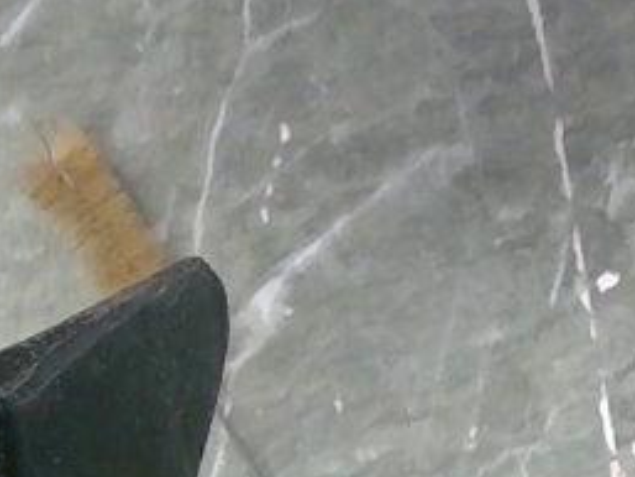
Of the point at <72, 347> and the point at <487, 77>, the camera is closer to the point at <72, 347>.
The point at <164, 164> appears at a camera distance of 39.2 cm.
A string stretched from the point at <487, 77> to the point at <72, 347> would measure 30.7 cm.
By my estimate, the point at <53, 90> is 39.7 cm from the camera.
The photo places the point at <327, 3> at a depth of 40.5 cm.
